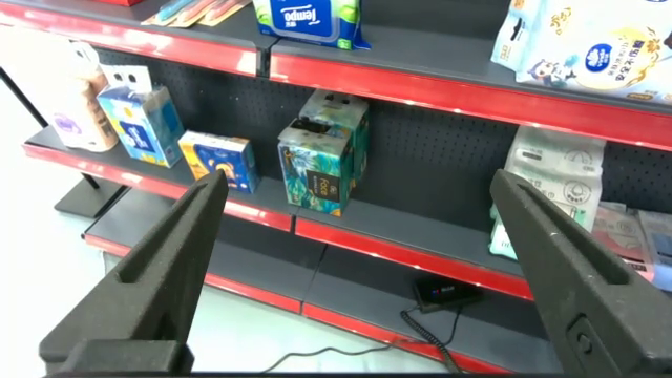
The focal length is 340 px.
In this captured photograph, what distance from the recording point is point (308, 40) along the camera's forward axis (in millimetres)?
518

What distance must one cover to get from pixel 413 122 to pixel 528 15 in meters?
0.405

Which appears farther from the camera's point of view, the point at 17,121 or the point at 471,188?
the point at 17,121

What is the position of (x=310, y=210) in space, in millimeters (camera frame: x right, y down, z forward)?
(-57, 33, 788)

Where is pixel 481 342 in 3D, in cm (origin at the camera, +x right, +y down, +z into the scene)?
(40.7, 40.8, 95.3)

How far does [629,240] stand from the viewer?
708 mm

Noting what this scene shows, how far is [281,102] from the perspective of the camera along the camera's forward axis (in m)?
0.898

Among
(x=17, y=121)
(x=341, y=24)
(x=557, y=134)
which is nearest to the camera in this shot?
(x=341, y=24)

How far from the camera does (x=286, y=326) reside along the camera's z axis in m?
1.043

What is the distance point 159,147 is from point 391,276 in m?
0.731

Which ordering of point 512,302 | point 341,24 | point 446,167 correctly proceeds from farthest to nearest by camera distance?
point 512,302 > point 446,167 > point 341,24

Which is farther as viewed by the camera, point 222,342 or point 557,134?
point 222,342

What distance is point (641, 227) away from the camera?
0.730 meters

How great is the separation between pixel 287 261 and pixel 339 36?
0.731 m

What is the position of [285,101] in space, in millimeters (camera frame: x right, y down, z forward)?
(-130, -247, 894)

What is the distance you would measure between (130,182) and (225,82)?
0.351 metres

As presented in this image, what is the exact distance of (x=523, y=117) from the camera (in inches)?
17.57

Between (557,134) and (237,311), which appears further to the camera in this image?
(237,311)

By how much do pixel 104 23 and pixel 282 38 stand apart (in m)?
0.307

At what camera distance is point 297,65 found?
502mm

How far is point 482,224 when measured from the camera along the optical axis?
77.1 cm

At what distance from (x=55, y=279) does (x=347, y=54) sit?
3.870ft

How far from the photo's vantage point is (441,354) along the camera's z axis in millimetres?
929
